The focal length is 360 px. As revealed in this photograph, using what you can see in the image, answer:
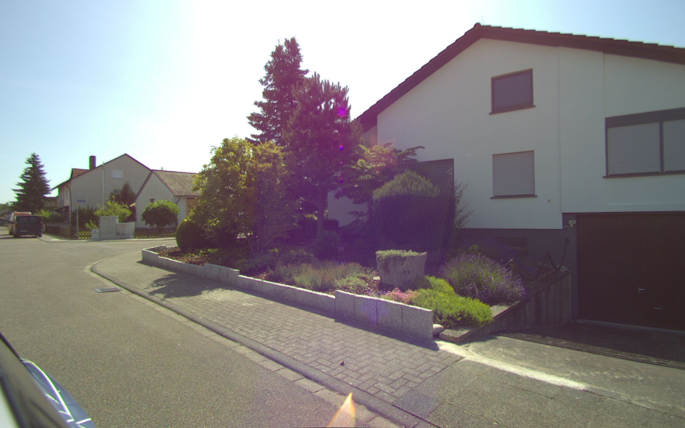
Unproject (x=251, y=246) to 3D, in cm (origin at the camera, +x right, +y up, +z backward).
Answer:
(-305, -115, -1264)

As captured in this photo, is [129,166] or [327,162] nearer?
[327,162]

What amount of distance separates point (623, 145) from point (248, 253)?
1103cm

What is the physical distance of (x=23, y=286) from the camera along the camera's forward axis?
8242mm

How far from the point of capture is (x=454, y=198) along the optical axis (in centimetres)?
894

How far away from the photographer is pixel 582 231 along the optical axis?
10.7m

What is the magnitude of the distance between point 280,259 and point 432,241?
154 inches

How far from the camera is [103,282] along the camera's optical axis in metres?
8.91

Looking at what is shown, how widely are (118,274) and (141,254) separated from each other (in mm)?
5130

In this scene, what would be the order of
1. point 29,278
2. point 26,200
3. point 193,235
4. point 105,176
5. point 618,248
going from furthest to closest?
1. point 26,200
2. point 105,176
3. point 193,235
4. point 618,248
5. point 29,278

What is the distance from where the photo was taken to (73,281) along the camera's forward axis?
29.1 ft

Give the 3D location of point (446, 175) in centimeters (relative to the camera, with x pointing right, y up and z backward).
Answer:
(395, 131, -1284)

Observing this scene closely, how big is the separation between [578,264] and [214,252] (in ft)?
36.9

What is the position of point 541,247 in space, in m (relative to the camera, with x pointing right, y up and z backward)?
(6.32, -1.04, -11.00)

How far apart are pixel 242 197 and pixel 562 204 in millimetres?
9483

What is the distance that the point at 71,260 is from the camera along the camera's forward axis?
1342 cm

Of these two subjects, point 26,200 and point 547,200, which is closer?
point 547,200

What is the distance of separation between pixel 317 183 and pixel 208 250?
4.30 m

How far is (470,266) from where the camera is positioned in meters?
6.66

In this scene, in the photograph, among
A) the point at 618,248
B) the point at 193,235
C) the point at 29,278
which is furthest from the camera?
the point at 193,235

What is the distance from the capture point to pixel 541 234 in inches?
433

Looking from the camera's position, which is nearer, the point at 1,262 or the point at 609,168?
the point at 609,168

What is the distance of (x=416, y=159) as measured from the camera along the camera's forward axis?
13.2m
